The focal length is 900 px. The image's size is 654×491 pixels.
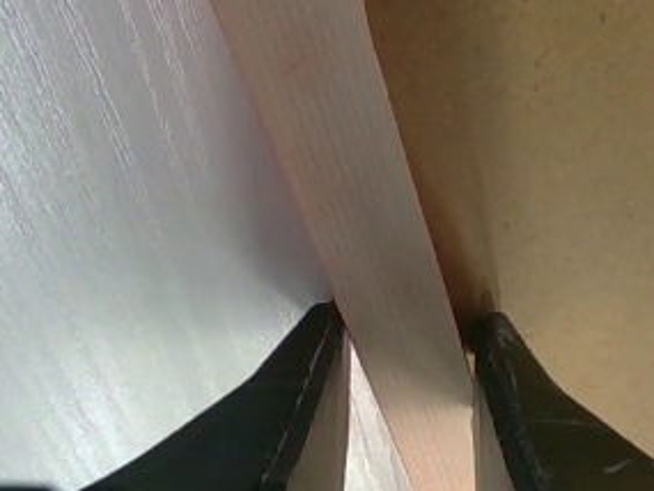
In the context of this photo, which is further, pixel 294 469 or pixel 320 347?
pixel 320 347

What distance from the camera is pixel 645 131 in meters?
0.130

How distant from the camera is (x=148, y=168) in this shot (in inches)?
4.96

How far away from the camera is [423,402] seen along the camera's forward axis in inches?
5.70

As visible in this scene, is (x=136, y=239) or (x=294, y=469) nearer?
(x=294, y=469)

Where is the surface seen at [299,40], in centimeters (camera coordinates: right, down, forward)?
(-0.3, -2.3, 10.0)

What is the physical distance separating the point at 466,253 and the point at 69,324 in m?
0.063

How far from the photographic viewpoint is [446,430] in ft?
0.493

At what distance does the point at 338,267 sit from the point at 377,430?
0.190ft

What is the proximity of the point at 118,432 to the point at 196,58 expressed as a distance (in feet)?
0.243

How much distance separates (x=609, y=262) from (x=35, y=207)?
8.9 cm

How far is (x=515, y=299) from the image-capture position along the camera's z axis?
0.484 ft

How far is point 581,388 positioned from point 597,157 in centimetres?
5.4

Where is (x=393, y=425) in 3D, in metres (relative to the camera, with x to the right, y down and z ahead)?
(0.011, 0.030, 0.148)

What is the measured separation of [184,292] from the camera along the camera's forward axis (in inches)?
5.59

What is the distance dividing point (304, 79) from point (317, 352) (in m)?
0.038

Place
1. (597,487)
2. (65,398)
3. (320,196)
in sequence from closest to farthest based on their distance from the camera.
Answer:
(597,487) → (320,196) → (65,398)

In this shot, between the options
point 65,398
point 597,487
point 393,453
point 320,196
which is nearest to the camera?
point 597,487

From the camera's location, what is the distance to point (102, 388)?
153mm

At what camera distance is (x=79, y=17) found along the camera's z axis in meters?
0.110

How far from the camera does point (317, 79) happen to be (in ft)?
0.341

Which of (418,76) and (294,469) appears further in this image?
(418,76)

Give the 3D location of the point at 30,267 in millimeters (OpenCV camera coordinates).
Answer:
(-43, 3, 134)
